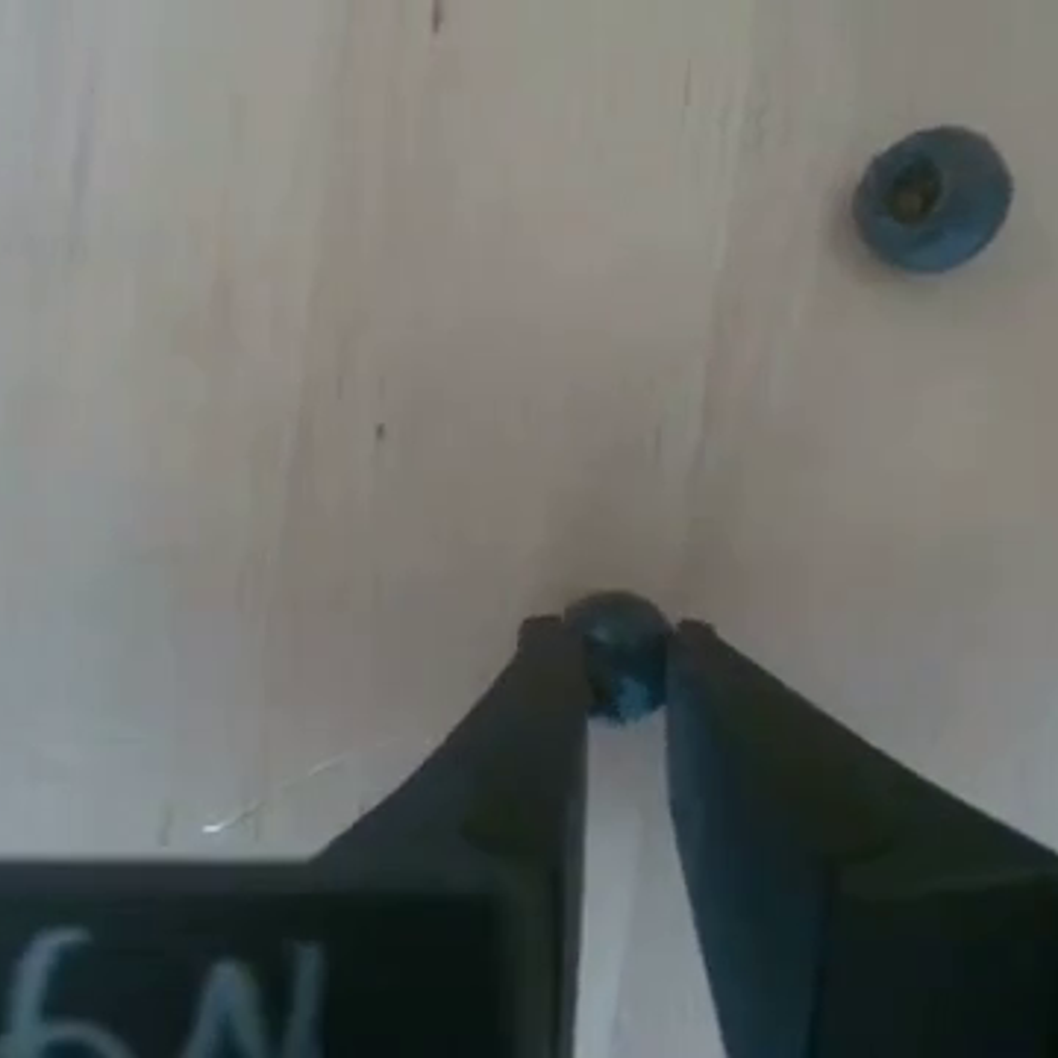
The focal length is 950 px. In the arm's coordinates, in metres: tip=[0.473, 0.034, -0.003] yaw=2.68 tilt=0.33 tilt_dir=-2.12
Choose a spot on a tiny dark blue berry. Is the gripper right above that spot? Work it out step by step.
Tiny dark blue berry: pixel (612, 645)
Going straight down, the gripper lands at: (606, 686)
Error right in the image ≈ 0.000 m
Error up in the image ≈ 0.005 m
Image right, in the arm's axes = (cos(yaw), sin(yaw)) = (cos(2.68), sin(2.68)) = (-0.895, 0.445)
Image up, in the arm's axes = (-sin(yaw), cos(yaw)) = (-0.445, -0.895)
Move = error right × image right + error up × image up = 0.000 × (-0.895, 0.445) + 0.005 × (-0.445, -0.895) = (-0.002, -0.004) m
Target = tip + move = (0.473, 0.034) + (-0.002, -0.004) = (0.471, 0.030) m
Distance to move = √((-0.002)² + (-0.004)²) = 0.004 m
Lined up (within 0.02 m)? 0.004 < 0.02, so yes
